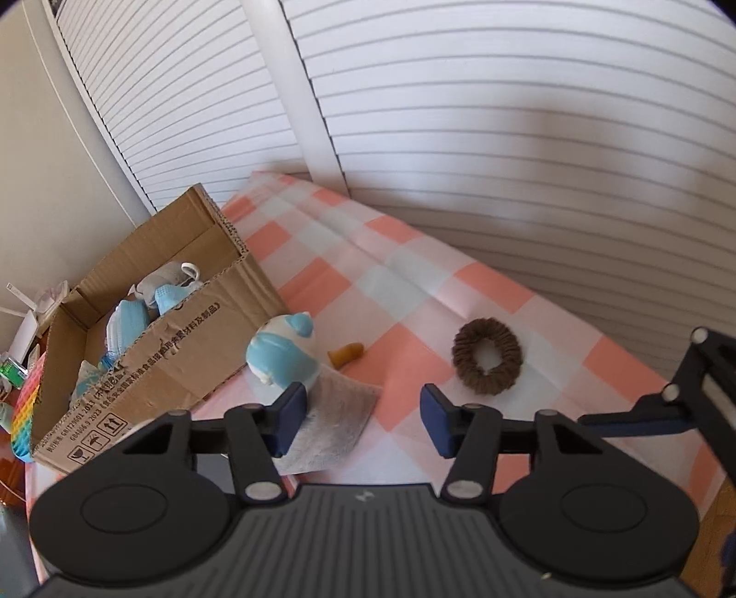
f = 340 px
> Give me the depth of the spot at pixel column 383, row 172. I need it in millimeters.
approx. 371 millimeters
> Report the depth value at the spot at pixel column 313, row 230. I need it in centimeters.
approx. 34.0 centimeters
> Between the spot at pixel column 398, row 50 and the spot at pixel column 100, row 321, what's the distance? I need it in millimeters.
approx. 470 millimeters
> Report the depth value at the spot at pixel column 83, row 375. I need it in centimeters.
approx. 23.4 centimeters
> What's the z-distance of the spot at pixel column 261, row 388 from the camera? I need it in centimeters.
approx. 23.7 centimeters
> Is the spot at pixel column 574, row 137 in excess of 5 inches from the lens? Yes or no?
yes
